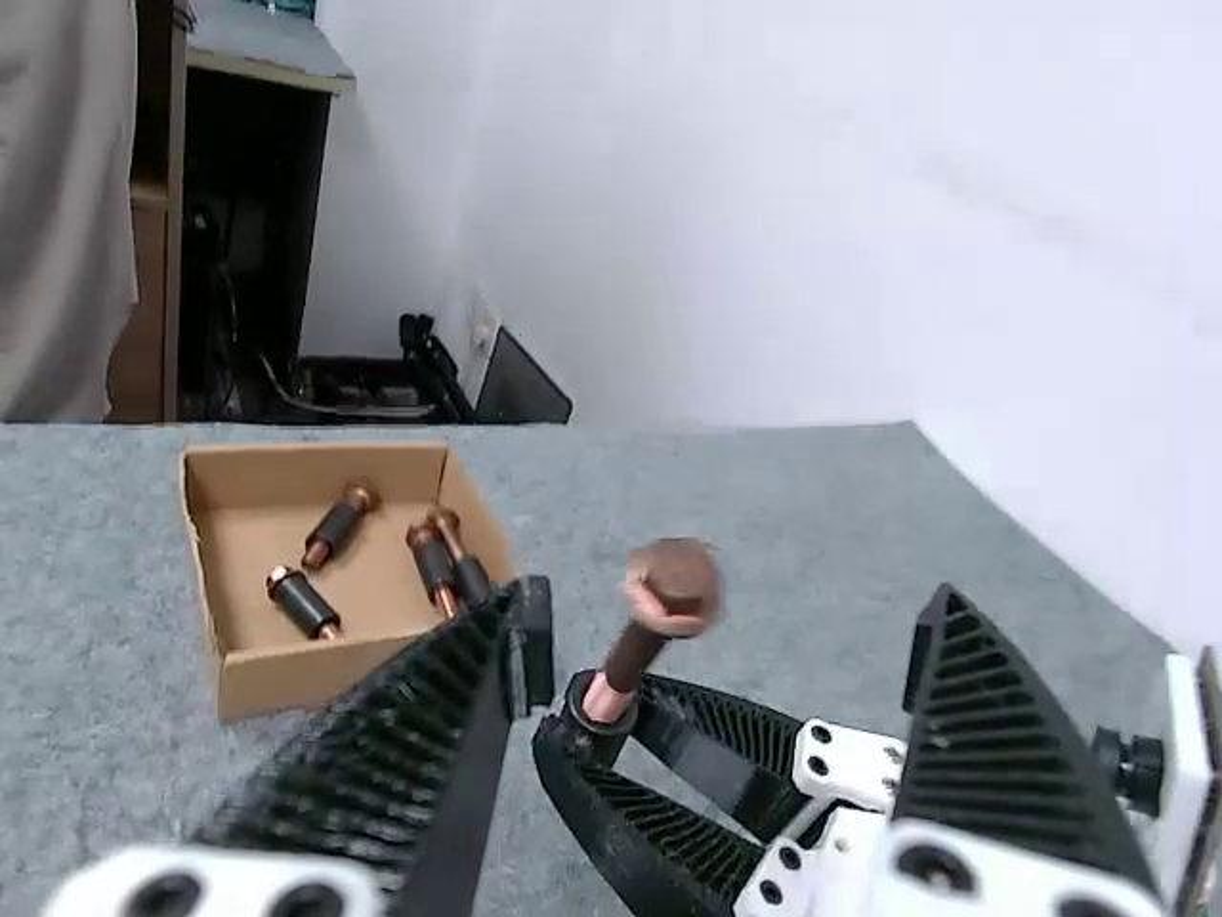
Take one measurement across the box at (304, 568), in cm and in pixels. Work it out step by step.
Real span ≈ 16.1 cm
Edge pixels: (198, 586), (502, 536)
Span in pixels = √((502 − 198)² + (586 − 536)²) = 308 px
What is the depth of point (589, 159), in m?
1.292
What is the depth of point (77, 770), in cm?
36.4
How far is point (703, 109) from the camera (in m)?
1.051
